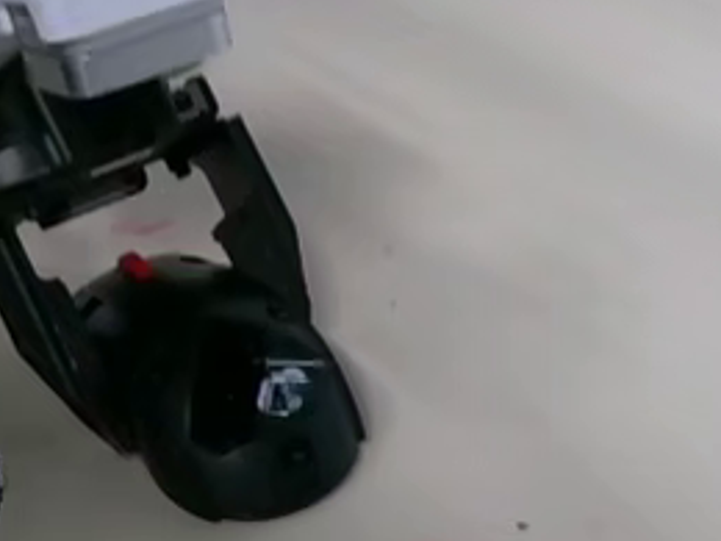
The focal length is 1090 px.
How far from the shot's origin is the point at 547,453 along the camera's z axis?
0.296 meters

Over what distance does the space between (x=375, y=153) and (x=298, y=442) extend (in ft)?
0.568

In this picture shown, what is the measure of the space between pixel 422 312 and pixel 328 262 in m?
0.040

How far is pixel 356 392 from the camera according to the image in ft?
1.034

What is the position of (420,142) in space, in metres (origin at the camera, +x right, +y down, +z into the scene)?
(0.022, -0.048, 0.431)

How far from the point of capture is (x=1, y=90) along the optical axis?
0.278 m

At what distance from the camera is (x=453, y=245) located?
1.227 ft

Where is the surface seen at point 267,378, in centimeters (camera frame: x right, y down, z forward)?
(-2.4, 2.8, 28.0)

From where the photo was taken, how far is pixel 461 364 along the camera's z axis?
32.5 centimetres

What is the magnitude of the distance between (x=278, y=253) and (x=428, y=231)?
7.6 cm

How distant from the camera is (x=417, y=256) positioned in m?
0.369

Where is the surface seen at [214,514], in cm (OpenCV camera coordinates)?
(-3.7, 6.2, 27.1)

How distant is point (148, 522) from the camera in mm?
273

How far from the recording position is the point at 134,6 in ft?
0.817

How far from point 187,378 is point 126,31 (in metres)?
0.087

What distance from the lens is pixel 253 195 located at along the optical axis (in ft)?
1.054
